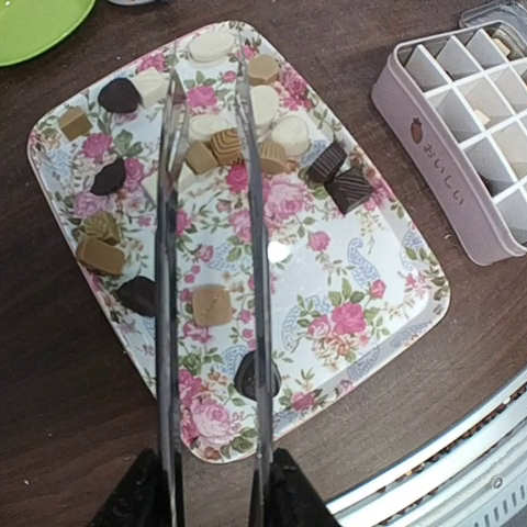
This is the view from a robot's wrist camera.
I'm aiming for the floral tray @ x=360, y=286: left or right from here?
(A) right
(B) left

A

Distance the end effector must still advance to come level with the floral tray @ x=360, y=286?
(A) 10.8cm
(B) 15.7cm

B

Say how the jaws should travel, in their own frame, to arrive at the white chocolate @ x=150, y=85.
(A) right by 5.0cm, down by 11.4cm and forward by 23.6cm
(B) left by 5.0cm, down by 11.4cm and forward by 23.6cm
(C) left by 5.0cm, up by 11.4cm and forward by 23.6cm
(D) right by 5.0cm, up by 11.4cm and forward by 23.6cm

C

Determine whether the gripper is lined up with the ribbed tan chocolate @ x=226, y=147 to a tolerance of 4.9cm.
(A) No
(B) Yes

A

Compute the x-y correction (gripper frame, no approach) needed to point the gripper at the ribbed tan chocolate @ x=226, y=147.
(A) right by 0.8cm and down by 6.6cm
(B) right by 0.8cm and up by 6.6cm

B

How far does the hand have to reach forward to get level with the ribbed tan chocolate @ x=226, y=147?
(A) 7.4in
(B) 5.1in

A

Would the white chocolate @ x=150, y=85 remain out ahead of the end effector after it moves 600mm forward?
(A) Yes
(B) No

B

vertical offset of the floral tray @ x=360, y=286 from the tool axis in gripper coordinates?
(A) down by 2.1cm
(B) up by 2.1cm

A

